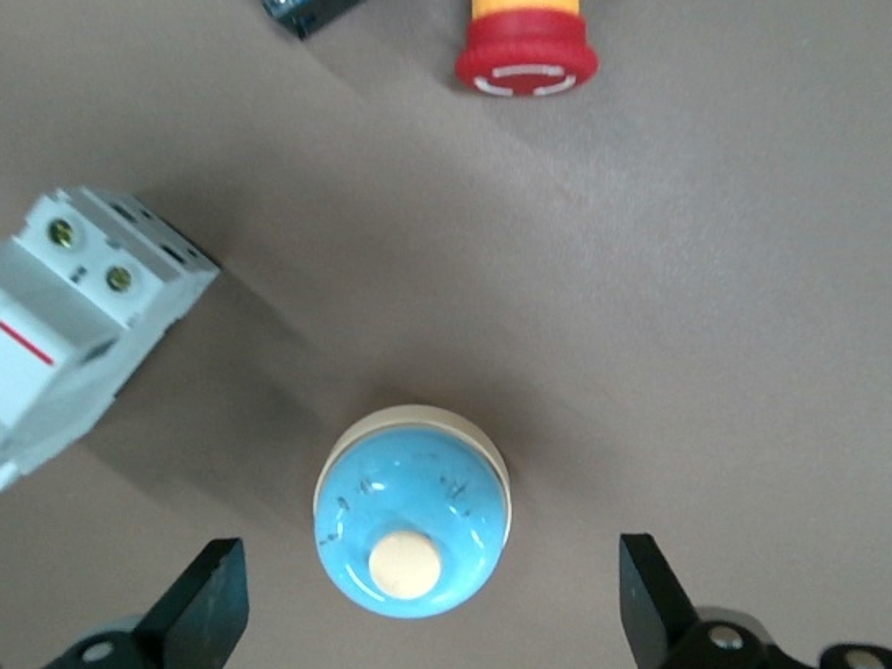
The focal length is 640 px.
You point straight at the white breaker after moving 87mm left and 63mm up.
